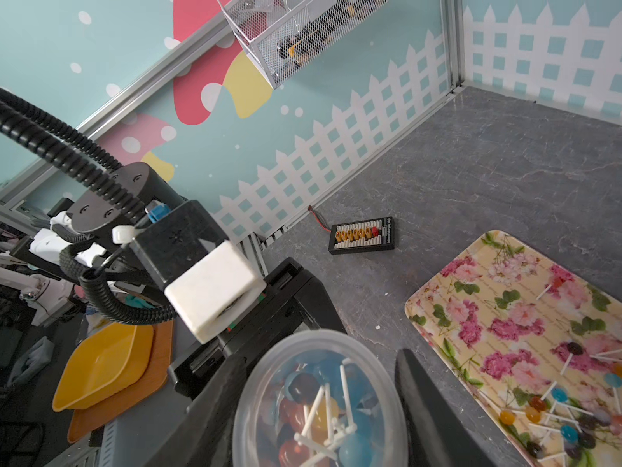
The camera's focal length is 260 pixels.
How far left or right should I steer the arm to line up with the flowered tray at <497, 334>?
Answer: 26.1 centimetres to the right.
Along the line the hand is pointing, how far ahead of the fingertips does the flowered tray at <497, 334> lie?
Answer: About 21.0 centimetres.
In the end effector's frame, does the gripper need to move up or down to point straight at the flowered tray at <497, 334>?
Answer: Down.
